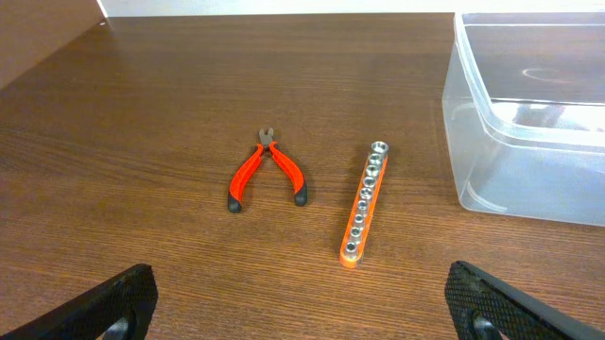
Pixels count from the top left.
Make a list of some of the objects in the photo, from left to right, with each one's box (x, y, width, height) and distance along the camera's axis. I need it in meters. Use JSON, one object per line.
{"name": "red pliers", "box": [228, 128, 79, 84], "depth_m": 0.283}
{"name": "orange socket holder strip", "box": [339, 156, 50, 112], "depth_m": 0.228}
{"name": "clear plastic bin", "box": [442, 13, 163, 213], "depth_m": 0.338}

